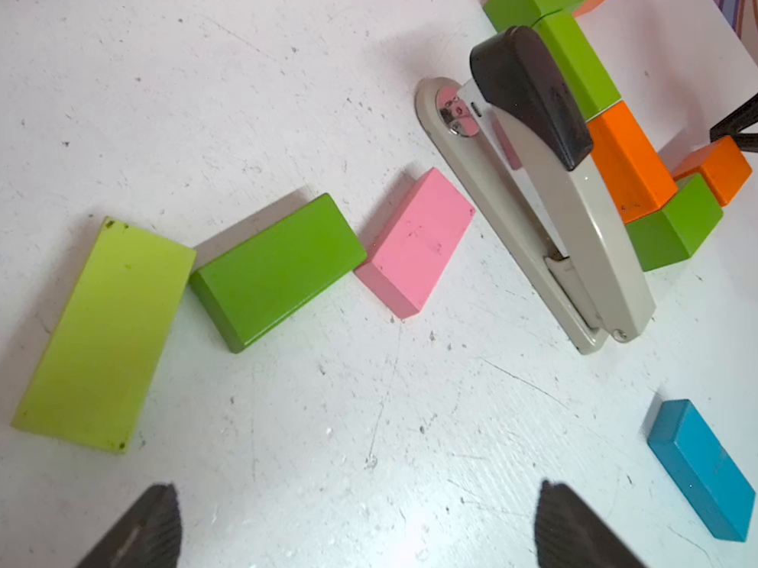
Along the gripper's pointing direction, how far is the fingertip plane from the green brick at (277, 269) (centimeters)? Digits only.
8.9
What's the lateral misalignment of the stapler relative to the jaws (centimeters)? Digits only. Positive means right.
+8.6
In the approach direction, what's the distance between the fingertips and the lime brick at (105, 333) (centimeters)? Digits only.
5.5
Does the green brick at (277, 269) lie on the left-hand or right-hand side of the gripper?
left
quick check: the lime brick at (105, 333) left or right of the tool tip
left
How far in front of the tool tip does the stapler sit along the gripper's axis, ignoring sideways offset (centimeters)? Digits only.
14.9
